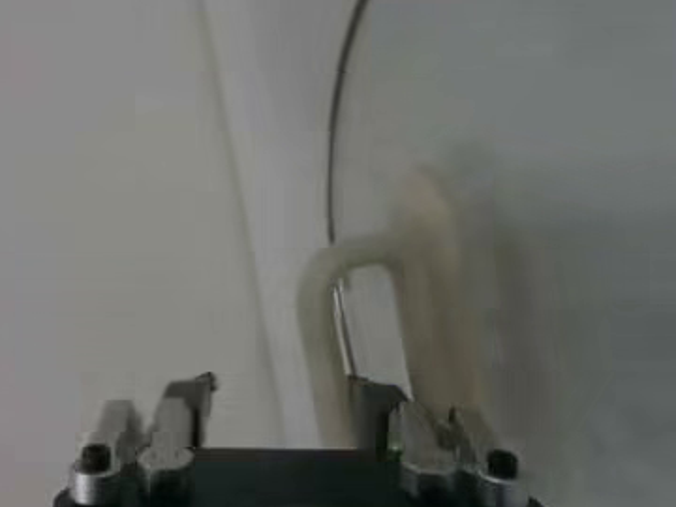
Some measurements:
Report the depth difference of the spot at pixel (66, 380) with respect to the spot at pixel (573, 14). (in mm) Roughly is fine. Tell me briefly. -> The spot at pixel (66, 380) is 327 millimeters farther back.
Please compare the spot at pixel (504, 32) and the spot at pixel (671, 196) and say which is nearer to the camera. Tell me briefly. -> Closer: the spot at pixel (671, 196)
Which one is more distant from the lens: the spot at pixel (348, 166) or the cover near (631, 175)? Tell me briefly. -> The spot at pixel (348, 166) is deeper.
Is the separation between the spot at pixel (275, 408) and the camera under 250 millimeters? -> no
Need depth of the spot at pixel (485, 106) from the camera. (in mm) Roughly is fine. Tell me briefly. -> The depth is 202 millimeters.
